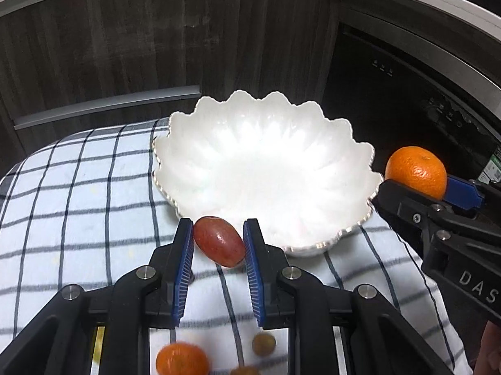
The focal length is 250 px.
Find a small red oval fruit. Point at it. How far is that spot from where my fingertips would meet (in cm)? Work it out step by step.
Where the fingertips would meet: at (217, 227), depth: about 13.1 cm
Small red oval fruit: at (217, 239), depth: about 11.3 cm
Forward = object depth - fingertip depth = 11.3 - 13.1 = -1.8 cm
Right of the fingertips: about 0.0 cm
Down from the fingertips: about 0.1 cm
Straight-line distance = sqrt(forward^2 + right^2 + down^2) = sqrt((-1.8)^2 + 0.0^2 + 0.1^2) = 1.8 cm
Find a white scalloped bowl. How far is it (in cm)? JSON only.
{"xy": [269, 159], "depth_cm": 37.7}
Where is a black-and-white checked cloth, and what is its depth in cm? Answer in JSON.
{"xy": [81, 213], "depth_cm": 29.2}
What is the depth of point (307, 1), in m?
0.577
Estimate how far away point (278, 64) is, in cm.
70.2
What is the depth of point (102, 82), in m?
0.598
